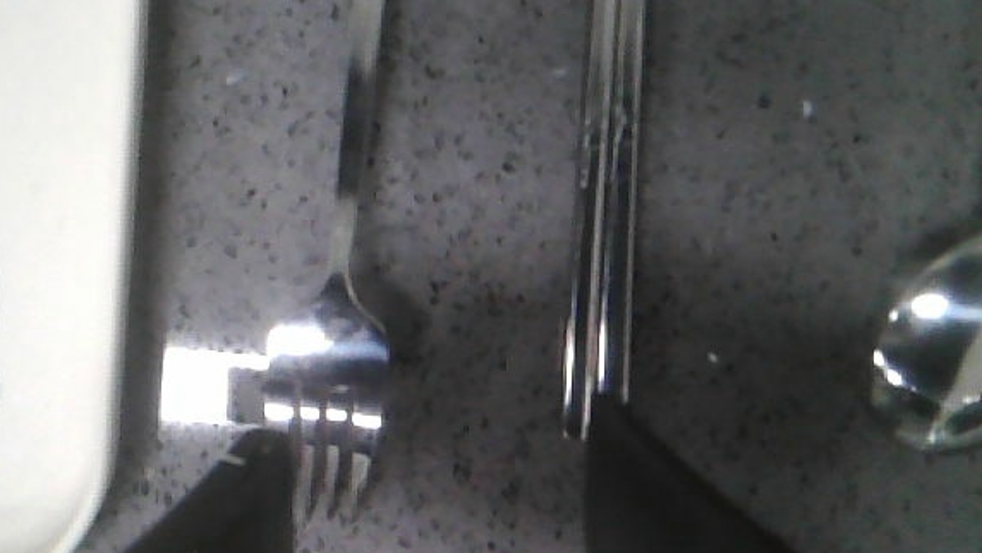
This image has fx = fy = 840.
Comparing the spoon at x=926, y=359 with the fork at x=323, y=387, the fingertips are nearer to the fork.
